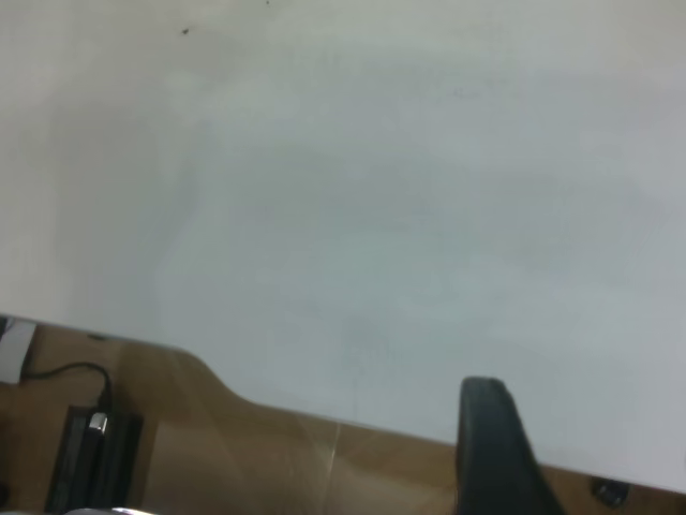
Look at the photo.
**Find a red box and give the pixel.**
Red box not found.

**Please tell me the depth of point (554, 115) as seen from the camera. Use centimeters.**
46.9

